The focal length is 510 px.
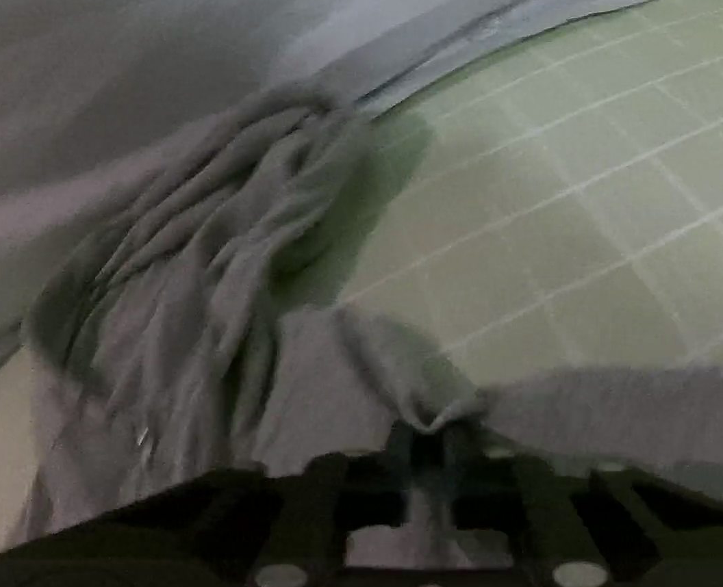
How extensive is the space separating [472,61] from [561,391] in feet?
0.683

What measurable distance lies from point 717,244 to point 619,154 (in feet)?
0.191

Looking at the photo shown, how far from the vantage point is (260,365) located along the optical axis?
0.176 metres

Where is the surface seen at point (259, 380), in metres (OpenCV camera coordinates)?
(-0.036, 0.030, 0.174)

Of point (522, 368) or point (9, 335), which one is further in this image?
point (9, 335)

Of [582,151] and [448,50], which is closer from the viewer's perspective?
[582,151]

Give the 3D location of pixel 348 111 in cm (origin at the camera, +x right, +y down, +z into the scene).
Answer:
(-0.8, -9.2, 24.7)

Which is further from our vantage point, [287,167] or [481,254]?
[287,167]

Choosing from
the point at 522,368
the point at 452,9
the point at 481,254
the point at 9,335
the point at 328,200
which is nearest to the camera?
the point at 522,368

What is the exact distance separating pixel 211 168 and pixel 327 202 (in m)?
0.080

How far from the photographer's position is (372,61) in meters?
0.280

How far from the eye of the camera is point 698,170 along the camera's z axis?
0.155 metres

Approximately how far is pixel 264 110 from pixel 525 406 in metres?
0.216

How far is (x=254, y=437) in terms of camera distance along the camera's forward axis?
6.49 inches

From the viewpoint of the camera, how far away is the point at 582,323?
14.7 centimetres

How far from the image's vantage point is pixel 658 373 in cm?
12.5

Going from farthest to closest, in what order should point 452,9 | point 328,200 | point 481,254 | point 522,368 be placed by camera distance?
point 452,9
point 328,200
point 481,254
point 522,368

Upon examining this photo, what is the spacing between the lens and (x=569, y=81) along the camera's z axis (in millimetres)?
216

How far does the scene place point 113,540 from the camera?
6.0cm

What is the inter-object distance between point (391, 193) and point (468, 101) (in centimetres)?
6.7

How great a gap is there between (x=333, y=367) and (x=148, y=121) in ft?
0.734

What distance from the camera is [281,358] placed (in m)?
0.175

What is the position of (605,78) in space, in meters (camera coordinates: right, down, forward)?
(0.113, -0.104, 0.206)
